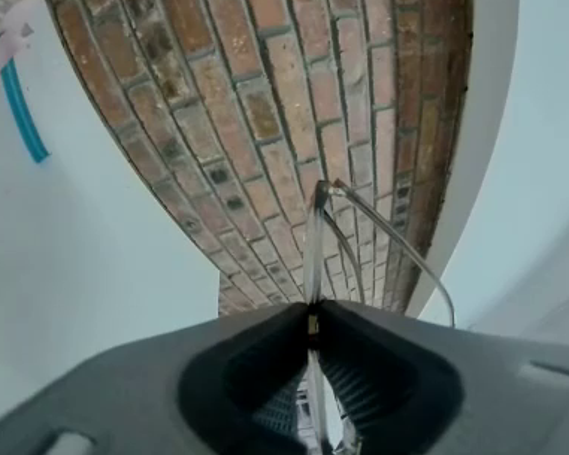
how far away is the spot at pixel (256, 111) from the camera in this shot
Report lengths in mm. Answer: Approximately 350 mm
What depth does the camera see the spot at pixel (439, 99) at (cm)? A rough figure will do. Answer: Approximately 36 cm
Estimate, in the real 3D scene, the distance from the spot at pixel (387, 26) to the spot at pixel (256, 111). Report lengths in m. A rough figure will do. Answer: Approximately 0.27 m
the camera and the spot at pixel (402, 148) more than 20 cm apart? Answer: Yes
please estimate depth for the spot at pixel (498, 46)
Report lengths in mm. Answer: Approximately 186 mm
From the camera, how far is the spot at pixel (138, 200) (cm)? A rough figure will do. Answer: Approximately 40 cm
